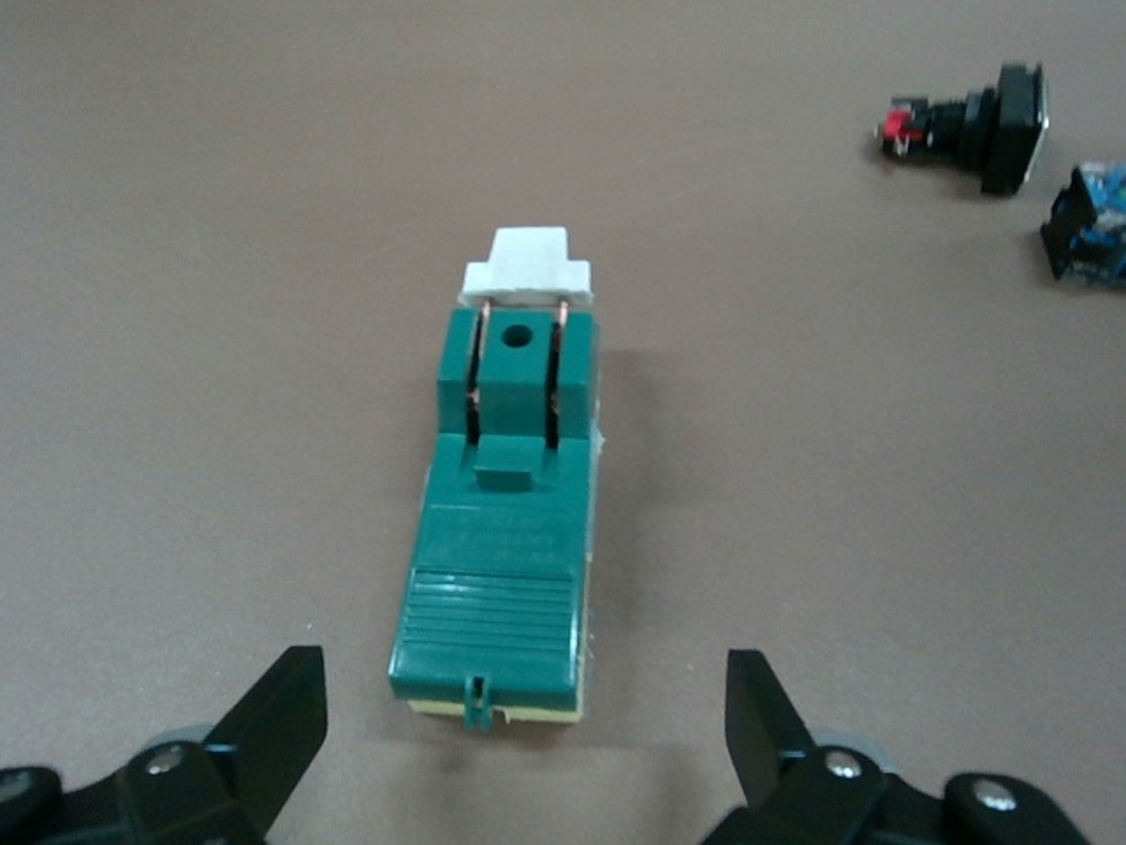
Figure out the length of the load switch near 500,527. approx. 14.1 centimeters
How wide is the load switch near 500,527 where the fingers would close on it? approx. 4.5 centimeters
i need the depth for the load switch near 500,527 approx. 17.3 centimeters
